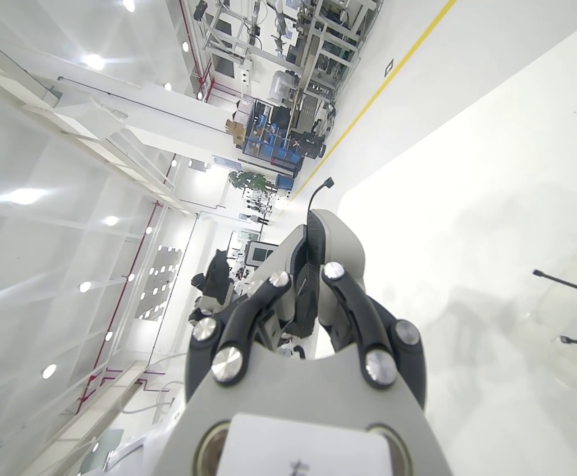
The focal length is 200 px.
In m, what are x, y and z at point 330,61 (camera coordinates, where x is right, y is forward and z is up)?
(0.435, 3.587, 2.877)

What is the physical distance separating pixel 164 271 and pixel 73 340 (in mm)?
2283

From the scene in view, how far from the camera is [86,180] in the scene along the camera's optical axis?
4396mm

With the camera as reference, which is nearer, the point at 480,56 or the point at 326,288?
the point at 326,288

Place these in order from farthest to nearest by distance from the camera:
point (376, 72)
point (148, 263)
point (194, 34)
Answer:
point (148, 263) → point (194, 34) → point (376, 72)

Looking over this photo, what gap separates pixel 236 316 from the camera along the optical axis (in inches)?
2.80

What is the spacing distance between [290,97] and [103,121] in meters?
3.629

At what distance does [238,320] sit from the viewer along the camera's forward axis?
2.74 inches

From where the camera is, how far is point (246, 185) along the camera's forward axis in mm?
6186

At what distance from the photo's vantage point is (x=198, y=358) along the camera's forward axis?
63mm

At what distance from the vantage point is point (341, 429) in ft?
0.155

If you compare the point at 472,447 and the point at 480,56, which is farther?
the point at 480,56

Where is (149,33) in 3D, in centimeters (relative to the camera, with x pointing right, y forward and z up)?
(-356.7, 456.7, 432.4)

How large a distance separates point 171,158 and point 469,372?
8.069 metres

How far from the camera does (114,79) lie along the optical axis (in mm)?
4004

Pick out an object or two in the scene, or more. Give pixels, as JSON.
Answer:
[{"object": "thin black zip tie", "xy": [329, 183]}]

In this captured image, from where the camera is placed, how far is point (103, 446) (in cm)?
434.4

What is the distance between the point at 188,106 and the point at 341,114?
3.684 metres
